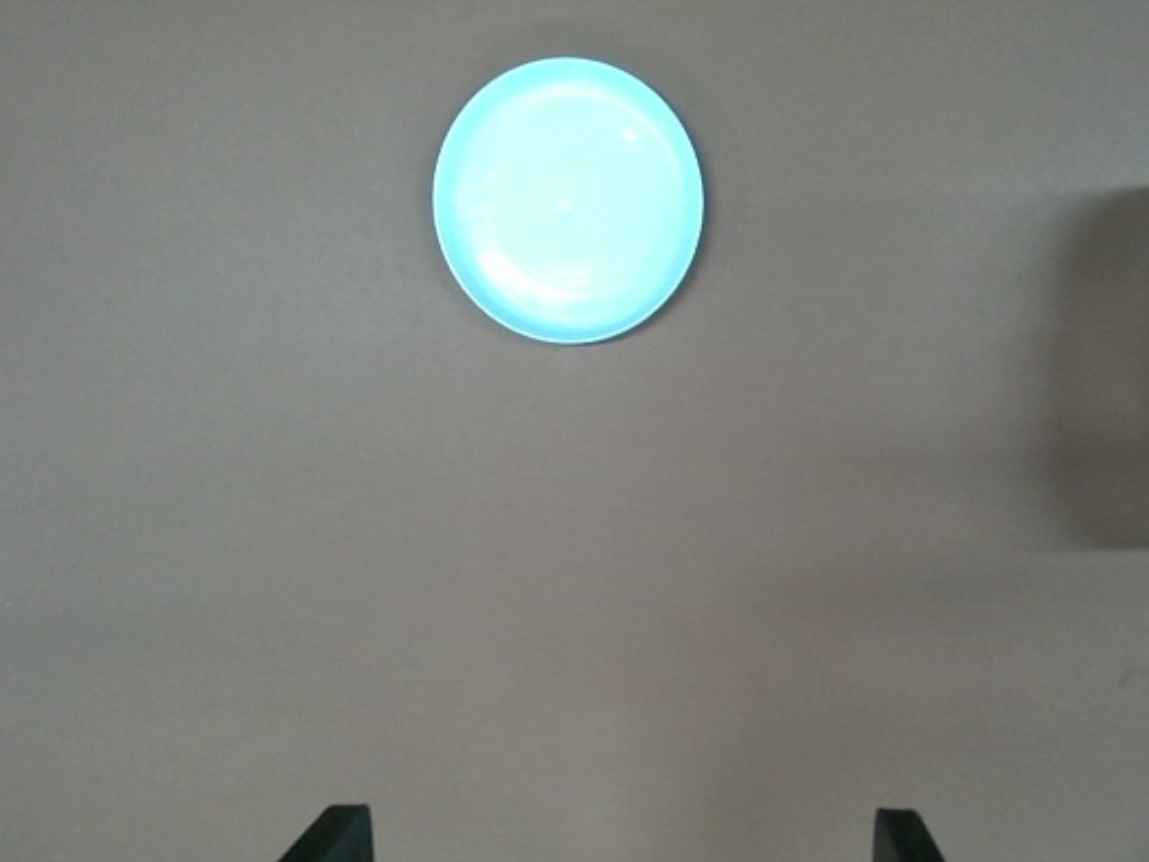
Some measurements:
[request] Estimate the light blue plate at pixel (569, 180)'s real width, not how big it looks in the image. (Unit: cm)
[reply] About 18.5 centimetres.
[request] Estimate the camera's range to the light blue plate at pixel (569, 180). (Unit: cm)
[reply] Close to 58.7 centimetres.
